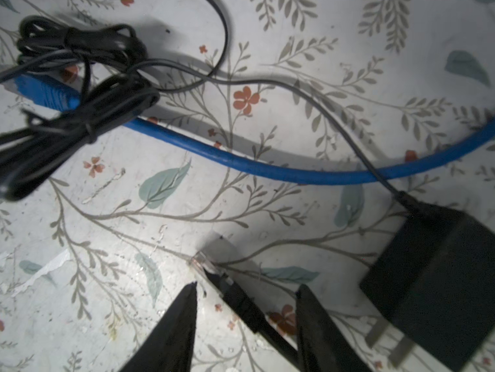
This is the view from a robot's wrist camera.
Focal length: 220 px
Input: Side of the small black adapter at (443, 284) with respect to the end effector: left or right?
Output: Right.
